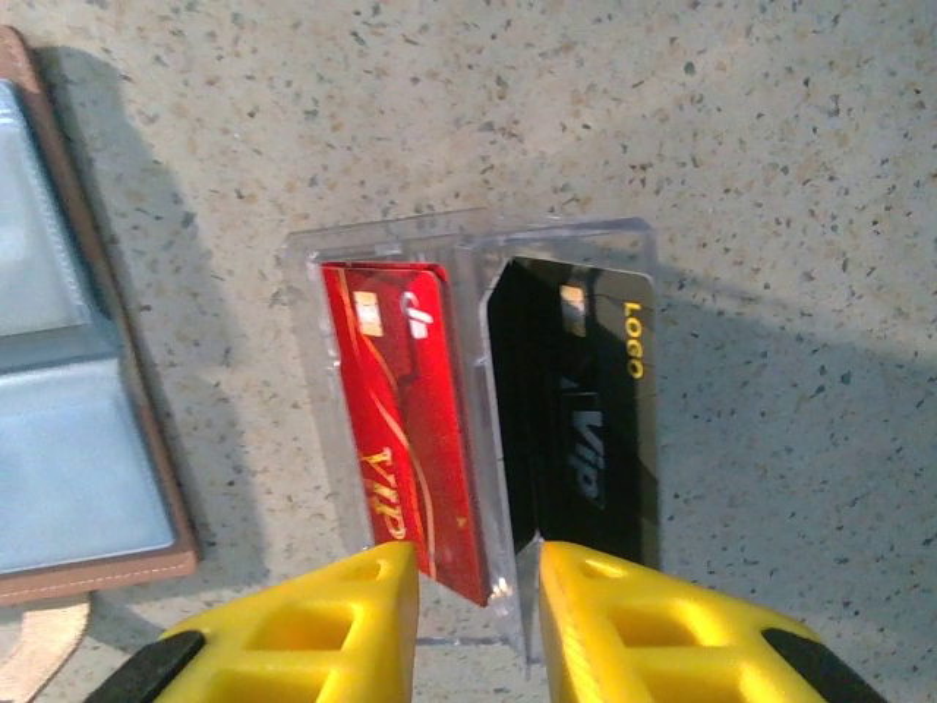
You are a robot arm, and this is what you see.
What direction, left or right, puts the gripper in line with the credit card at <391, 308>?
The answer is left.
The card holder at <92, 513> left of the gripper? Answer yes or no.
yes
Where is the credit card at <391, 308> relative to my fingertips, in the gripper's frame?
Go 20 mm left, 24 mm up and 55 mm forward.
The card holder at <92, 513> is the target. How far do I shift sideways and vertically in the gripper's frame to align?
The alignment correction needed for the card holder at <92, 513> in gripper coordinates is 116 mm left and 46 mm down.
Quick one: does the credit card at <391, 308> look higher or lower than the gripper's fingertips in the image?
In the image, the credit card at <391, 308> appears higher than the gripper's fingertips.
